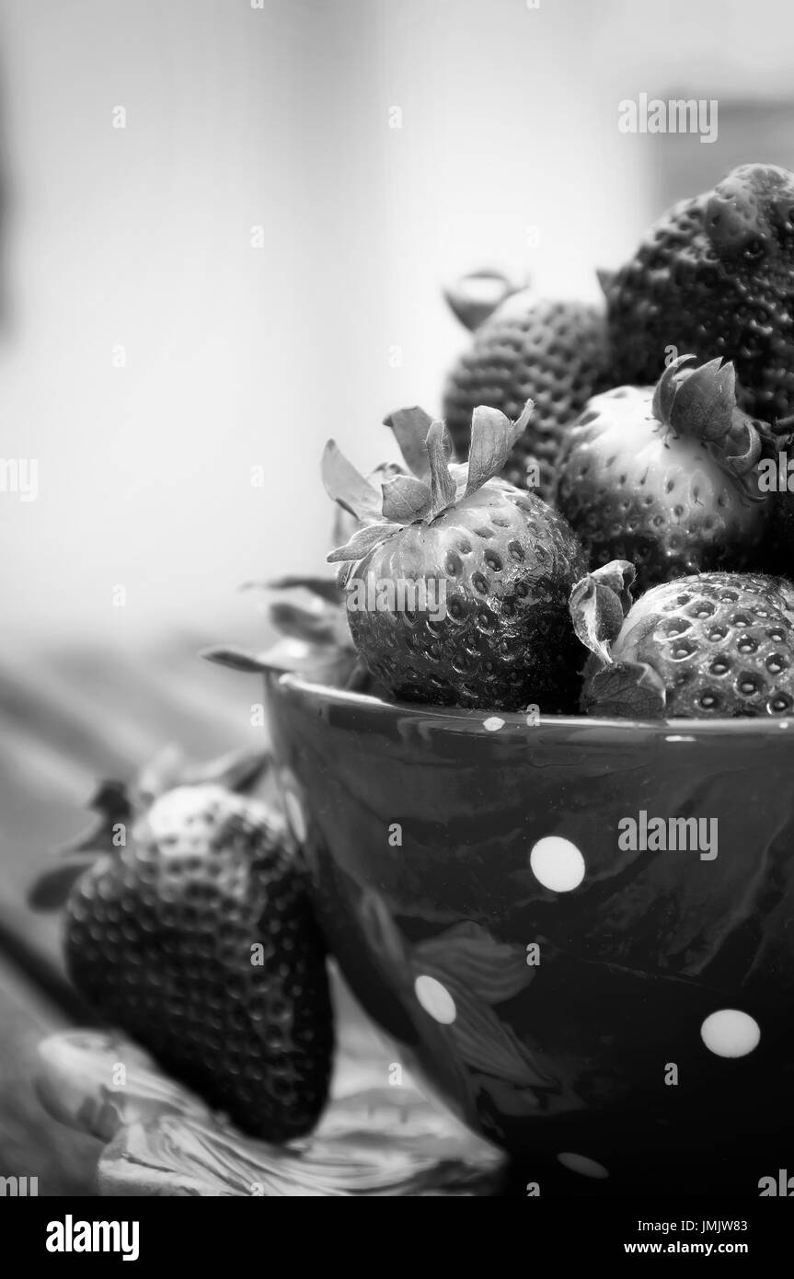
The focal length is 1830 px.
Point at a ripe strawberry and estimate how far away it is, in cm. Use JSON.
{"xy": [205, 947], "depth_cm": 23.7}
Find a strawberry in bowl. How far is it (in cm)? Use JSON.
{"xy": [459, 572], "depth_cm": 19.7}
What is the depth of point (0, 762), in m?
0.346
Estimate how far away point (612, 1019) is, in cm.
19.5
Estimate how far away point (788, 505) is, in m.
0.205
